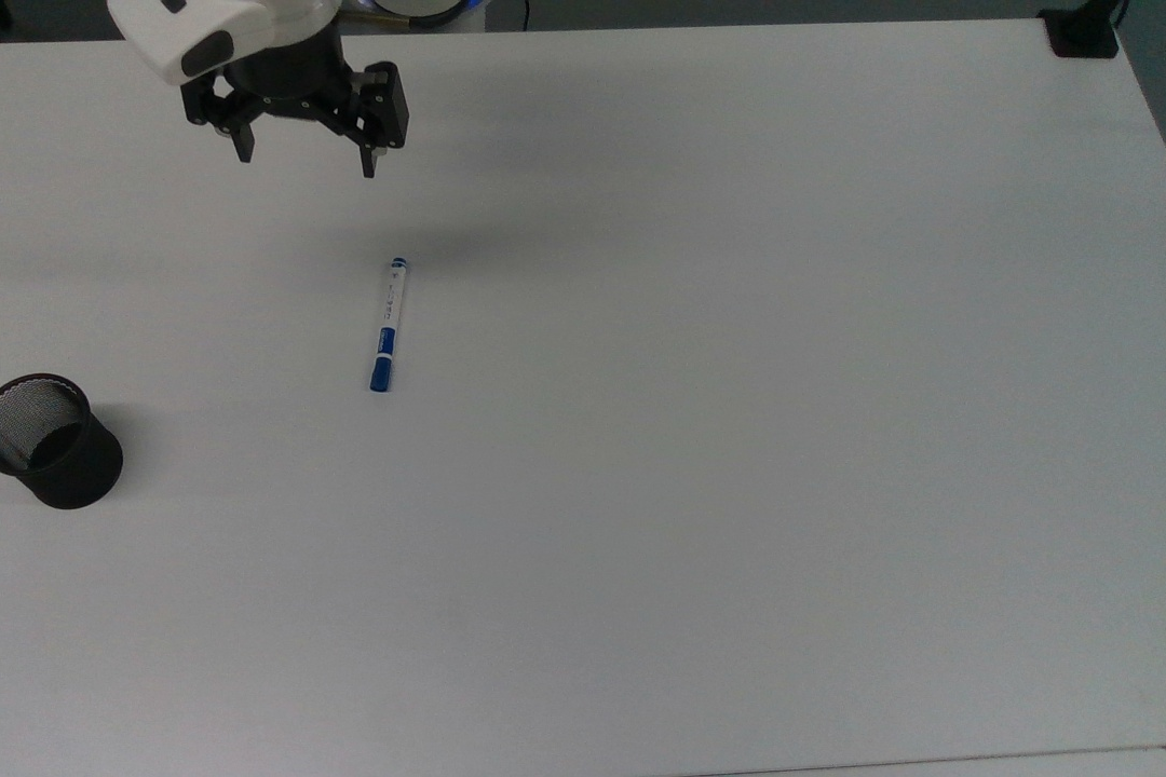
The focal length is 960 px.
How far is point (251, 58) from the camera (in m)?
0.573
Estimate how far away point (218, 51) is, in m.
0.534
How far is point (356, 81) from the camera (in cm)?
63.0
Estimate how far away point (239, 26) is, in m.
0.526
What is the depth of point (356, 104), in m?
0.668
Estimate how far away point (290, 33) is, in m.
0.548
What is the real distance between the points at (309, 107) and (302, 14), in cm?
10.0
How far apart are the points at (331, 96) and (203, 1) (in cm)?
13.0
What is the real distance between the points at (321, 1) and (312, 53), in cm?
4.2
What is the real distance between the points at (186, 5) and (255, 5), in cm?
3.7
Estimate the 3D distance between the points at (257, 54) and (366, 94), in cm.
9.1
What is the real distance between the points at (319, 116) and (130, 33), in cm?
14.7
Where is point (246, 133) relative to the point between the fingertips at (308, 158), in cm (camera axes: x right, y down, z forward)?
-4.3, -1.5, -1.4
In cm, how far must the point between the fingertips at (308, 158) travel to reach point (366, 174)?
4.8
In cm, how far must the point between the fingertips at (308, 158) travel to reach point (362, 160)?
5.1
